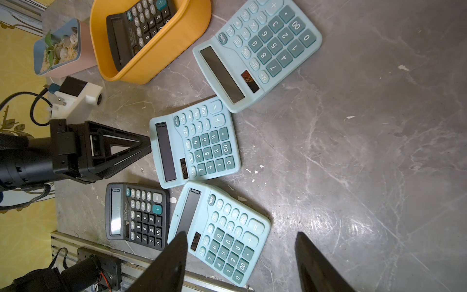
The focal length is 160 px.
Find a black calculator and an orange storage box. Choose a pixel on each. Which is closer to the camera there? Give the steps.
Black calculator: at (137, 204), depth: about 35.0 cm
Orange storage box: at (187, 25), depth: about 26.2 cm
Compare the depths: 26.2 < 35.0
Closer: orange storage box
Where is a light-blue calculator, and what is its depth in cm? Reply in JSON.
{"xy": [270, 37], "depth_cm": 22.8}
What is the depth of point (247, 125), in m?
0.266
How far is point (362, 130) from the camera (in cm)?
20.2
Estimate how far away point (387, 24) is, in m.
0.190
